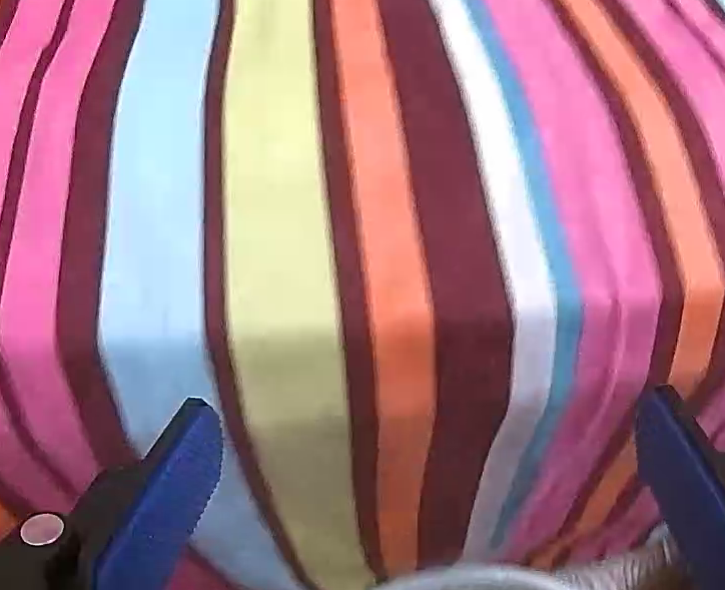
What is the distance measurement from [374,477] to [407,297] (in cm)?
7.5

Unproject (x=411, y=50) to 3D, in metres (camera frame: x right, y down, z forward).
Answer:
(0.016, -0.086, 0.205)

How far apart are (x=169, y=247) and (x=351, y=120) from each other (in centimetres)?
6.9

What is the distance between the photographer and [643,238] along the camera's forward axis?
17.5 centimetres

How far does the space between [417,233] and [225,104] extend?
0.253 ft

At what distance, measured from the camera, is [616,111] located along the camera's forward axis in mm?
193

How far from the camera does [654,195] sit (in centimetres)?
18.1

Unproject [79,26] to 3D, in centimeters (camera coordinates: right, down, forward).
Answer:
(-11.7, -10.4, 21.3)

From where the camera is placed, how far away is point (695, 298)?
17.1cm

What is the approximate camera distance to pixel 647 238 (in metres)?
0.175

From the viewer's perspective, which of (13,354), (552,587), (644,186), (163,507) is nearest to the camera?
(163,507)

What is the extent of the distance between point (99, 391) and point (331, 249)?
0.080m

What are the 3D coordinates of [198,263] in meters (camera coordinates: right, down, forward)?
(-0.046, -0.008, 0.170)

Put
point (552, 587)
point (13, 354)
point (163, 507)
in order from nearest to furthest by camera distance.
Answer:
point (163, 507) → point (13, 354) → point (552, 587)

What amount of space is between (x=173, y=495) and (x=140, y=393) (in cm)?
8.2

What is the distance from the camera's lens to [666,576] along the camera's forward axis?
0.546m

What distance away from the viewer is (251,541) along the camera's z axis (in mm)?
238

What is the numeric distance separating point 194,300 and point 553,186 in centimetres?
11.2

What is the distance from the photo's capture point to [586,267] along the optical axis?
0.564ft

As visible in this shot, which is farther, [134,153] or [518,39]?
[518,39]

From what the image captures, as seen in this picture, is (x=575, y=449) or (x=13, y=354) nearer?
(x=13, y=354)

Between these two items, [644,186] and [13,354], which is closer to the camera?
[13,354]

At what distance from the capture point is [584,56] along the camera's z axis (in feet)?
0.682
